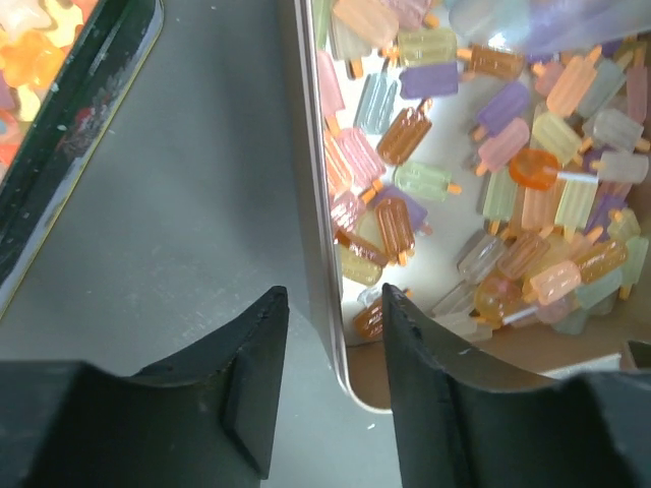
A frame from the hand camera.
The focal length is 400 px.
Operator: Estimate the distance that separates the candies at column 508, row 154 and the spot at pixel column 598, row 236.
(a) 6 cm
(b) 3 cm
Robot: a
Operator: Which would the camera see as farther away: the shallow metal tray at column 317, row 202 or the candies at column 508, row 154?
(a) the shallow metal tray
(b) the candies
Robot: b
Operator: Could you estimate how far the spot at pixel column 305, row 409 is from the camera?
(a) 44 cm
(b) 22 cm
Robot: b
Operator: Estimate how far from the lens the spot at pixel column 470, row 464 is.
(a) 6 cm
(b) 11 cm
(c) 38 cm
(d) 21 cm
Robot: a
